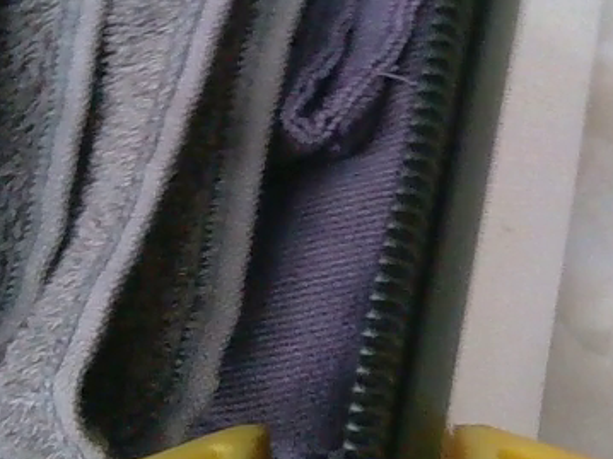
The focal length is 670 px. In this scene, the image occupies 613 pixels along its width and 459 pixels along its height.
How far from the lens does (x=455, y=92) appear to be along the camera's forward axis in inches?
3.04

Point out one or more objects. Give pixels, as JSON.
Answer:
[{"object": "folded purple cloth", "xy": [321, 301]}]

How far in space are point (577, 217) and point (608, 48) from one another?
47 mm

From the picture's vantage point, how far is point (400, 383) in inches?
2.86

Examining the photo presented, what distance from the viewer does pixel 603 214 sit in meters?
0.169

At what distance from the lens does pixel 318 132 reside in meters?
0.116

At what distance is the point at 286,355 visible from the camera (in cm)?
11.7

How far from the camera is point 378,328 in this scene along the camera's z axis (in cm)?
7.4

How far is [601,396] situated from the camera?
16.4 centimetres

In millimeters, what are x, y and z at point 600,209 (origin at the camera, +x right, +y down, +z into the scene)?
(76, -5, 169)

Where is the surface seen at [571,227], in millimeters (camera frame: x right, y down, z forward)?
(70, 0, 173)

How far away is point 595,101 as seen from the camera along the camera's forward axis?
17.3cm
